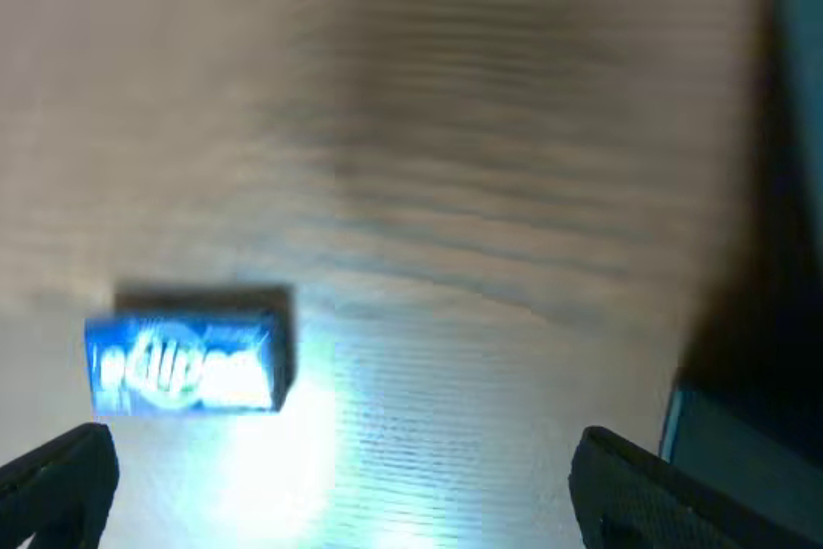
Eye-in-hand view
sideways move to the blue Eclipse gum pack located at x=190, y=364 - 6 centimeters left.
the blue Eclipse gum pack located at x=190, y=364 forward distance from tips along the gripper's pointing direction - 8 centimeters.
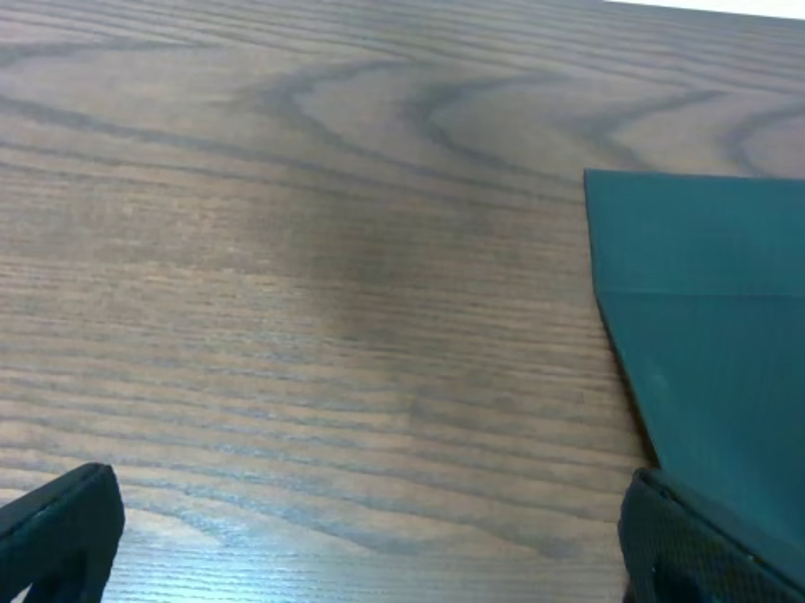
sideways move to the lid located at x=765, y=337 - 23 centimeters right.
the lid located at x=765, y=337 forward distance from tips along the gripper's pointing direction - 19 centimeters.
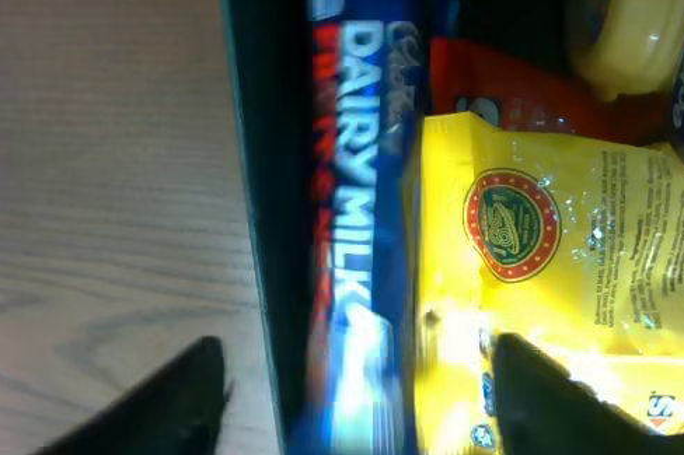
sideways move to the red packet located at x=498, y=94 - 4 centimeters right.
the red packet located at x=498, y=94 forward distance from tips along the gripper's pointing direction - 7 centimeters.
